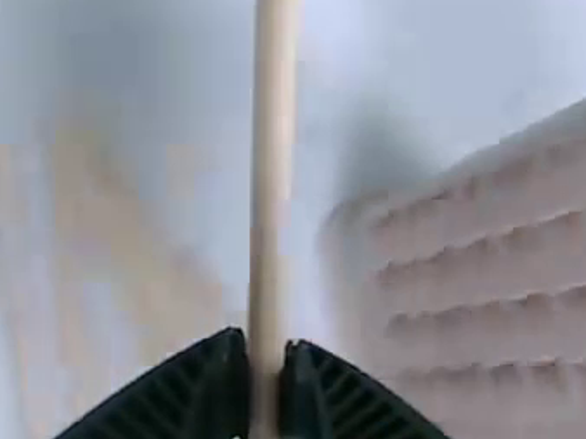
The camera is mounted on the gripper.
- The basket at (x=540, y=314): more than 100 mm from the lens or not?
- Yep.
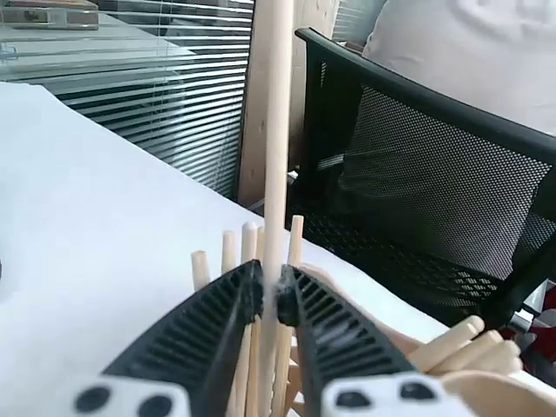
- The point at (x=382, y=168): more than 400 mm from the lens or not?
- Yep.
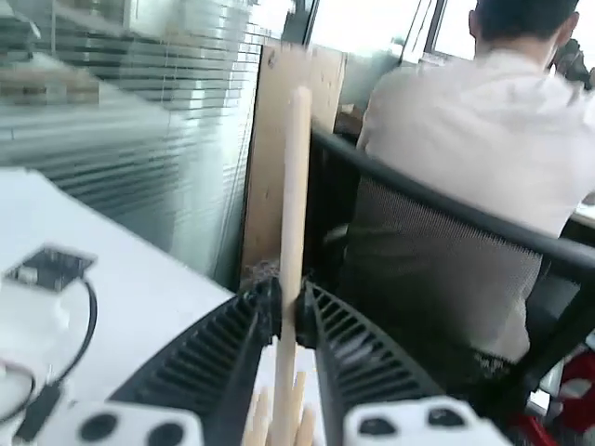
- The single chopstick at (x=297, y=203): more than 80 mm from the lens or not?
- Yep.
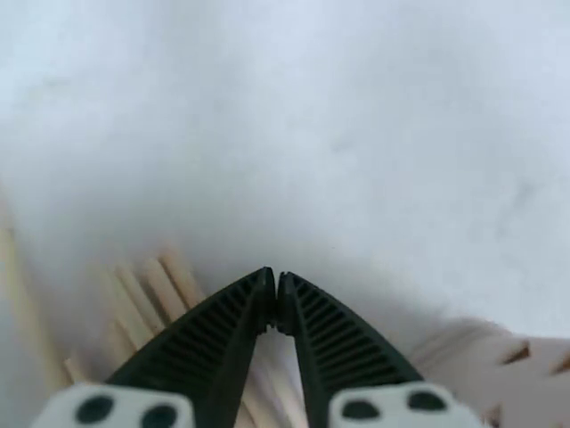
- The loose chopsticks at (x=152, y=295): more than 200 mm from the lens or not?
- Nope.
